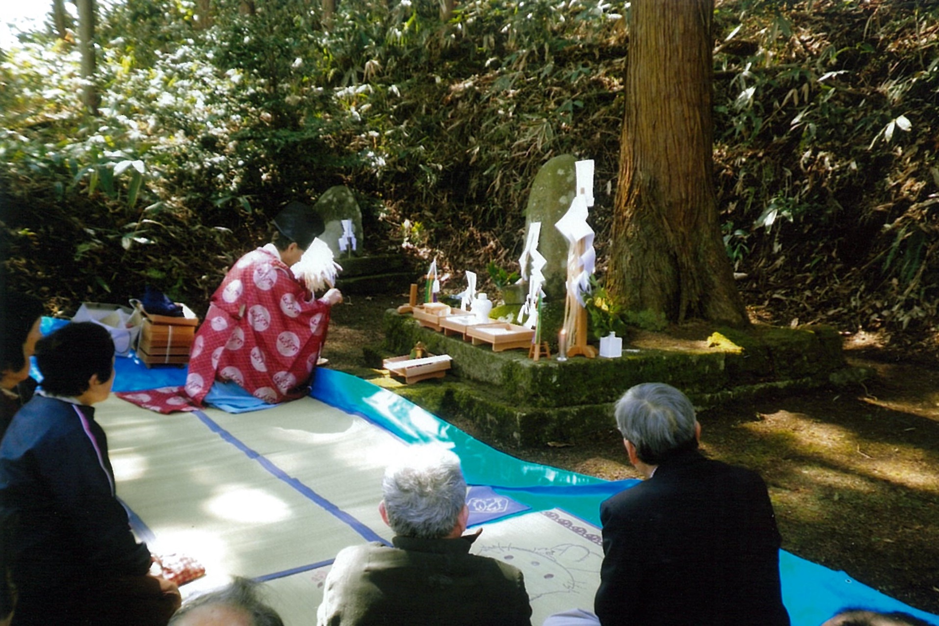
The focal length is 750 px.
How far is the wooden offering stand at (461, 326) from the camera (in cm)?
531.6
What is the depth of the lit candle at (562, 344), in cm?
464.5
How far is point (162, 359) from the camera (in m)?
5.750
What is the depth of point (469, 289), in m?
5.711
